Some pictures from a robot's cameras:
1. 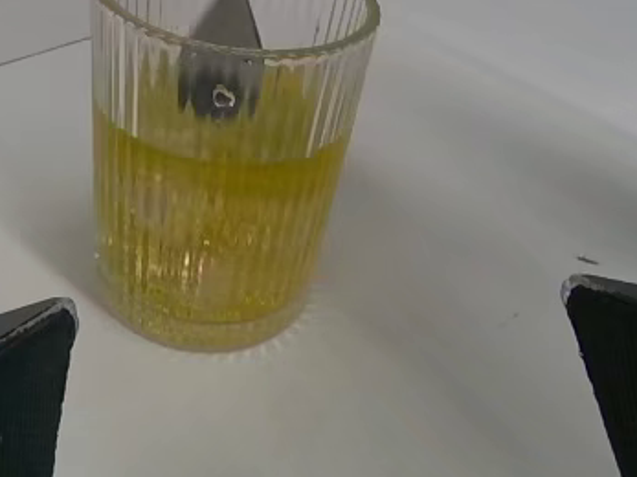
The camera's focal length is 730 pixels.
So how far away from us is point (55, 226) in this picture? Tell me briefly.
Seen from the camera, point (55, 226) lies at a depth of 9.3 in.
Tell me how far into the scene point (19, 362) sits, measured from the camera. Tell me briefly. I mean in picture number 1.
Seen from the camera, point (19, 362) lies at a depth of 3.0 in.
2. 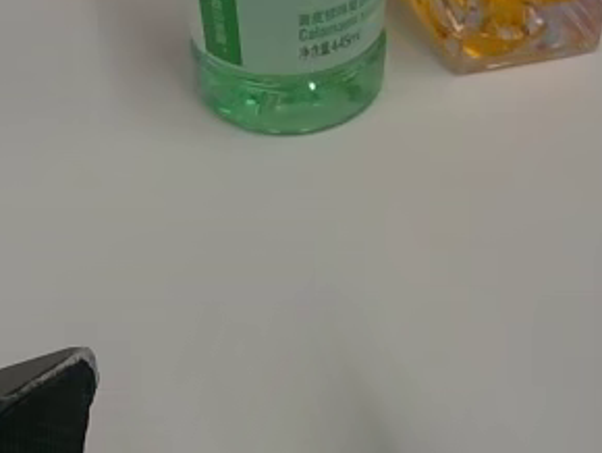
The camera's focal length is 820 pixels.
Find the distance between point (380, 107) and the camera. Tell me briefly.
In this image, the depth of point (380, 107) is roughly 10.4 in.
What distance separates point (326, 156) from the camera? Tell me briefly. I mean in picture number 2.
Point (326, 156) appears at a camera distance of 9.8 in.
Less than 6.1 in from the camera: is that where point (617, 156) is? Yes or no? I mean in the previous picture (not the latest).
no
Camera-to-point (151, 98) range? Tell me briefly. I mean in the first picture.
Point (151, 98) is at a depth of 6.3 in.
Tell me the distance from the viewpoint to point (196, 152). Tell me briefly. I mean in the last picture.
The range from the camera to point (196, 152) is 9.9 in.
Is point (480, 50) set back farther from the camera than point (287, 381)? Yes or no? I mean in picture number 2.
yes
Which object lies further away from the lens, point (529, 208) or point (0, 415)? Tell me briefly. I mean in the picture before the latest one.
Out of point (529, 208) and point (0, 415), the one further from the camera is point (529, 208).
